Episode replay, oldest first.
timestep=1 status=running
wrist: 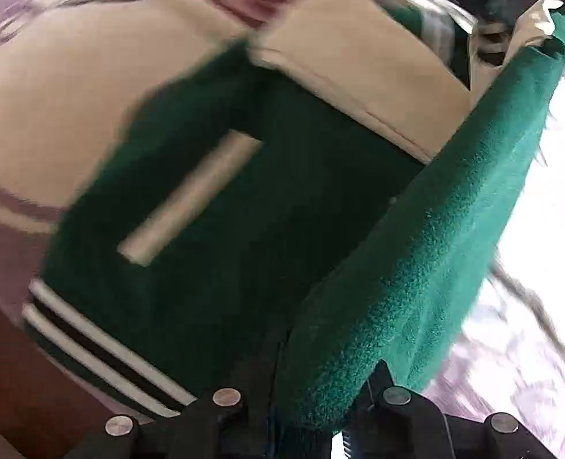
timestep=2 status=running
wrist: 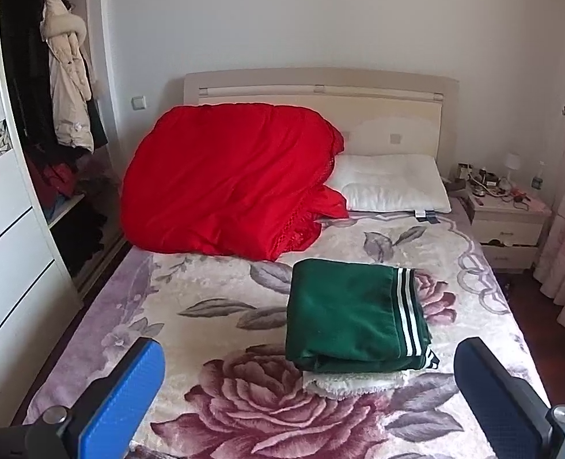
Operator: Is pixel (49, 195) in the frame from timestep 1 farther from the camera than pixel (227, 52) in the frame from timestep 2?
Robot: nope
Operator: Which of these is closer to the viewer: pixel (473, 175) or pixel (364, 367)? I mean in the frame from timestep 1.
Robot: pixel (364, 367)
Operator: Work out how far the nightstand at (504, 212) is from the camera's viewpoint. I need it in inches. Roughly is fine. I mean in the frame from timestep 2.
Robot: 59
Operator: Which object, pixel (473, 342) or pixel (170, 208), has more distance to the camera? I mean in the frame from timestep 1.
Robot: pixel (473, 342)
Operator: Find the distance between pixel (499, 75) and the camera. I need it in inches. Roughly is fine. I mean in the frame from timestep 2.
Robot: 55
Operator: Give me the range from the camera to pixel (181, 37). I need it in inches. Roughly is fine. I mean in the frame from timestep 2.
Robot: 58
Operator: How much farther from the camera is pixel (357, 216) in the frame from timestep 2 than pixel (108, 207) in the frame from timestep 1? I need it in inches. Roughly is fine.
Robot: 45
